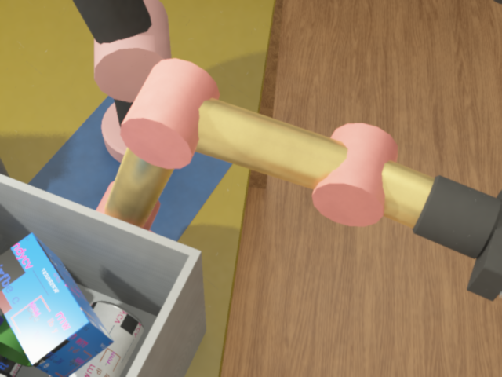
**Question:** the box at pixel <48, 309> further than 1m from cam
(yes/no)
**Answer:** no

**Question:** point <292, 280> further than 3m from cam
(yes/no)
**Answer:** no

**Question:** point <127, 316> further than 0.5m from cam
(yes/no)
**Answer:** yes

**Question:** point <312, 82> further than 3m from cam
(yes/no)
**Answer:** no

